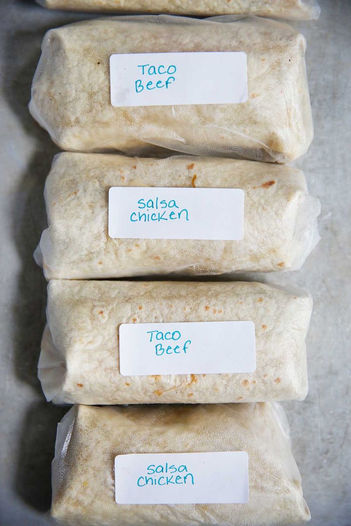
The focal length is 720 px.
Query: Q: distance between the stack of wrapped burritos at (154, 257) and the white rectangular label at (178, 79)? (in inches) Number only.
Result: 3.5
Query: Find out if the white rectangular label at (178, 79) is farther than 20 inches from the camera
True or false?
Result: false
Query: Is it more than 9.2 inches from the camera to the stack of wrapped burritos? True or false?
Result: true
